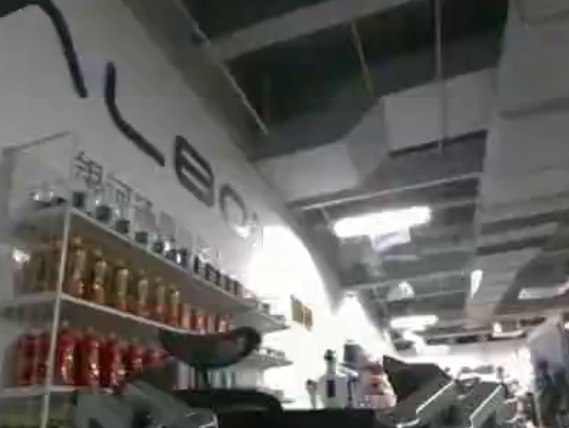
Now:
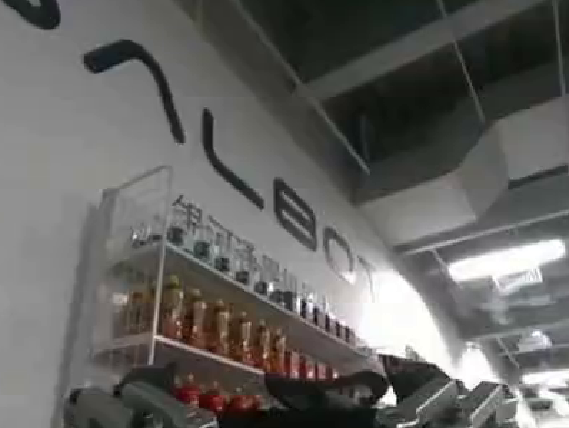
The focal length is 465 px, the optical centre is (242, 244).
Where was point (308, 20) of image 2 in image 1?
out of view
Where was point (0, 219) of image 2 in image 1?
out of view
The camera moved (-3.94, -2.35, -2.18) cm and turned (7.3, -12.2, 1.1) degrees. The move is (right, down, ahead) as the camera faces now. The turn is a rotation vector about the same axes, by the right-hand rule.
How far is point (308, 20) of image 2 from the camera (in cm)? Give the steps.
Match in image 1: out of view, so can't triangulate
Estimated depth ~ 97.8 cm
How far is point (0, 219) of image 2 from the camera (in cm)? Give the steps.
Match in image 1: out of view, so can't triangulate
Estimated depth ~ 42.1 cm
